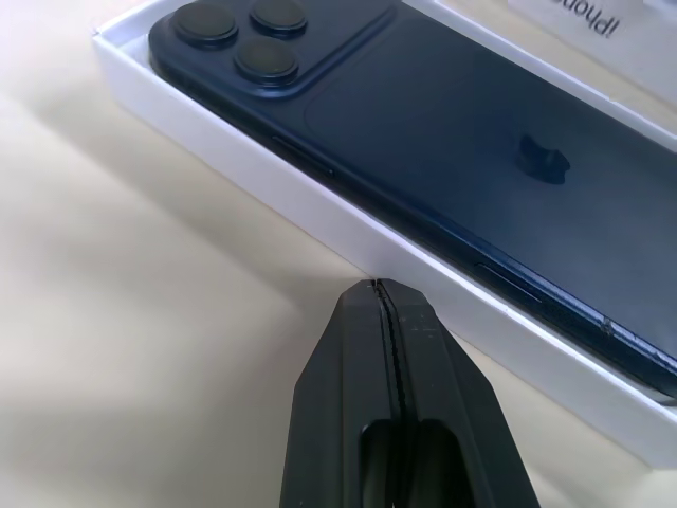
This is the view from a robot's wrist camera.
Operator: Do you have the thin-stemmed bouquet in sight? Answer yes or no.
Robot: No
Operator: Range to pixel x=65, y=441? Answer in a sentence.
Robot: In camera coordinates, pixel x=65, y=441 has a depth of 7.8 cm.
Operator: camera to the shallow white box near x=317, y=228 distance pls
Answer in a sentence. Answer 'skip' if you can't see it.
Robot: The image puts the shallow white box near x=317, y=228 at a depth of 9.9 cm.
